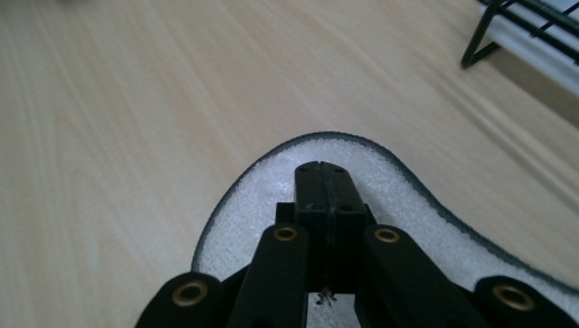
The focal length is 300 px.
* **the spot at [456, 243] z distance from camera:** 11.8cm
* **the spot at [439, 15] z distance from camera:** 16.6cm
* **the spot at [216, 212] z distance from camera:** 13.5cm
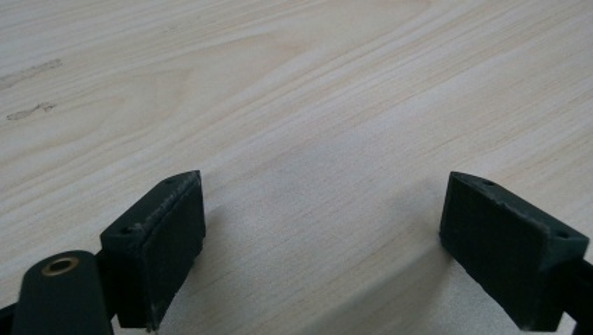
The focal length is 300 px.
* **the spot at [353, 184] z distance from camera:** 11.9cm
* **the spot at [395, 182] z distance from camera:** 11.9cm
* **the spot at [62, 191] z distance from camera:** 11.9cm
